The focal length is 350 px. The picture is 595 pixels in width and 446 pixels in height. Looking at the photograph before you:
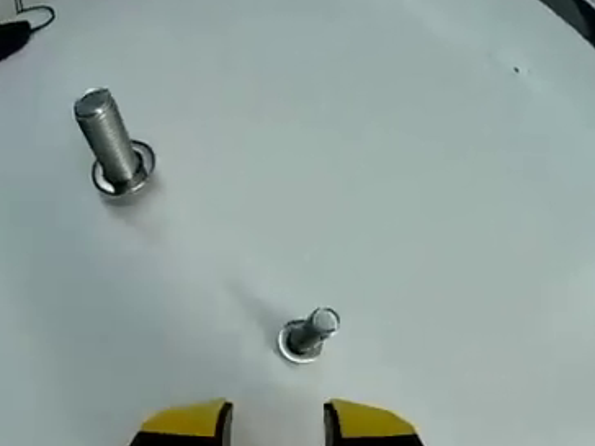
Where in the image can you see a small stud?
[309, 334]

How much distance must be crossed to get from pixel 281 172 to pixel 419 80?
159 millimetres

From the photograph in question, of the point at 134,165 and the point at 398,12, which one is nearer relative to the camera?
the point at 134,165

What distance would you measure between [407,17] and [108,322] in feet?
1.30

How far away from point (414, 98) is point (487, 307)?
16.3 cm

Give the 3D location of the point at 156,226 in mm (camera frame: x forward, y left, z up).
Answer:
(172, 74, -1)

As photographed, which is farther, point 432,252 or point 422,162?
point 422,162

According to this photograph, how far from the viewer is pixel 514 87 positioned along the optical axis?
29.9cm

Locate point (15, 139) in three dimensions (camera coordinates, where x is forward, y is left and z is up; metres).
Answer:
(0.186, 0.204, 0.068)

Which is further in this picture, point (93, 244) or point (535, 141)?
point (535, 141)

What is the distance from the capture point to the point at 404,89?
0.831 ft

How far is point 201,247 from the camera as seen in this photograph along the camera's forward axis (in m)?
0.17

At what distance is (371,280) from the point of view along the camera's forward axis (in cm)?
17.6

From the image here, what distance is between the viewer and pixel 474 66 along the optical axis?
0.30 metres

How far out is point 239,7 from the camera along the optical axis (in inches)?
11.14

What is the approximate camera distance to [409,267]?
0.600 feet

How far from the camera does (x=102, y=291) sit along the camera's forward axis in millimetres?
152

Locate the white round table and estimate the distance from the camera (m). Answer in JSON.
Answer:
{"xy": [455, 156], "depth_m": 0.228}

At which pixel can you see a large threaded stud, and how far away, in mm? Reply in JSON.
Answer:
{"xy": [113, 142], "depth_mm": 140}

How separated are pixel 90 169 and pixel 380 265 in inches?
7.04
